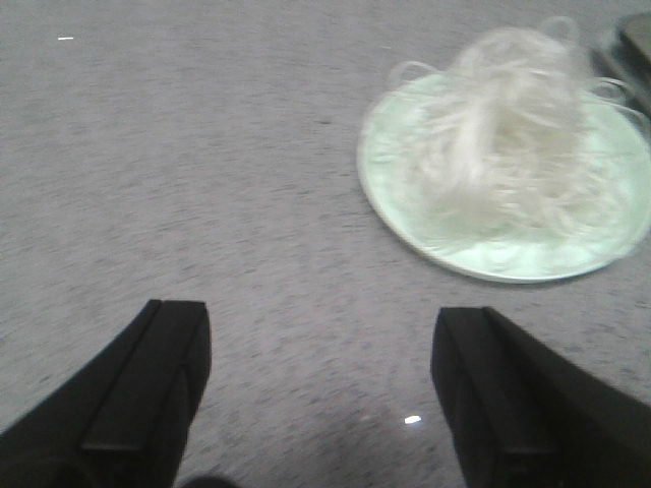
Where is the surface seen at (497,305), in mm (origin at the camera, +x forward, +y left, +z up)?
(282, -97, -47)

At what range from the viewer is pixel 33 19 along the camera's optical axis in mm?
485

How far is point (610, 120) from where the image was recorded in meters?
0.336

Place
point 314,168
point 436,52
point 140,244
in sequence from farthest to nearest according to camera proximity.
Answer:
point 436,52
point 314,168
point 140,244

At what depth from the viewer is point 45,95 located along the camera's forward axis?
41.2 cm

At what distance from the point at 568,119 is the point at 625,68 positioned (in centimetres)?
14.9

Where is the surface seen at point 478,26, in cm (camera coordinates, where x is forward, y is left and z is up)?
(44.7, -13.5, 17.3)

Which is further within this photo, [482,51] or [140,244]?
[140,244]

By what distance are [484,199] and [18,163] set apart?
32.5 cm

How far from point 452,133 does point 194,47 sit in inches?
10.67

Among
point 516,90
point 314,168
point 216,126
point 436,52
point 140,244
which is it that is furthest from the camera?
point 436,52

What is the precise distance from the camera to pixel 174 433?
0.277 ft

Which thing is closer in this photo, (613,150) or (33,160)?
(613,150)

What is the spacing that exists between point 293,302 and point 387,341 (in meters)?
0.058

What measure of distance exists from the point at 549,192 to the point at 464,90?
73 millimetres

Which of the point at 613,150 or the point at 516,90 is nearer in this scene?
the point at 516,90

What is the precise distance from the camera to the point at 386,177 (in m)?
0.325

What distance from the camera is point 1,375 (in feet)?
0.883

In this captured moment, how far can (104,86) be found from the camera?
41.6cm

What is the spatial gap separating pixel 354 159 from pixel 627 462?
302mm

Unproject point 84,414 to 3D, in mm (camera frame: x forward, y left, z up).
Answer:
(74, 36, -28)

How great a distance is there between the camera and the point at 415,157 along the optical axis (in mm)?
313

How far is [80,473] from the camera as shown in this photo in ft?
0.222
